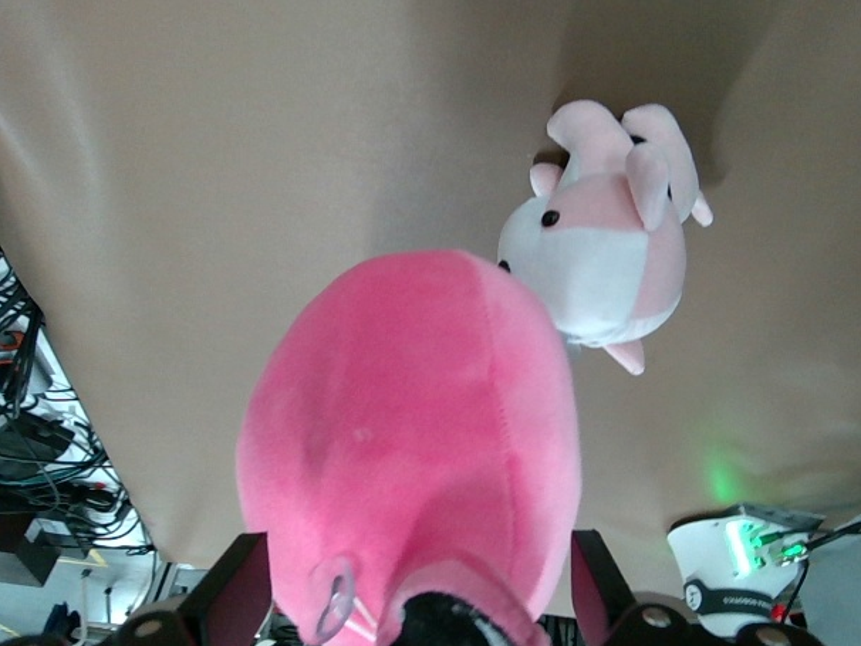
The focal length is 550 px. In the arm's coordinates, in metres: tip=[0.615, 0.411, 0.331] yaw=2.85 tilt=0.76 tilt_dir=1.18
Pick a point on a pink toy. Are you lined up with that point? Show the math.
Pink toy: at (411, 447)
Where the gripper would land, going straight down: (480, 63)
Offset right in the image ≈ -0.005 m
Offset up in the image ≈ 0.023 m (measured in the arm's xy plane; from this camera angle, the point appears below the landing spot)
Image right, in the arm's axes = (cos(yaw), sin(yaw)) = (cos(2.85), sin(2.85)) = (-0.958, 0.287)
Image up, in the arm's axes = (-sin(yaw), cos(yaw)) = (-0.287, -0.958)
Move = offset right × image right + offset up × image up = -0.005 × (-0.958, 0.287) + 0.023 × (-0.287, -0.958) = (-0.002, -0.023) m
Target = tip + move = (0.615, 0.411) + (-0.002, -0.023) = (0.613, 0.388) m
Length of the move = √((-0.002)² + (-0.023)²) = 0.023 m
Lined up (within 0.02 m)? 0.023 ≥ 0.02, so no
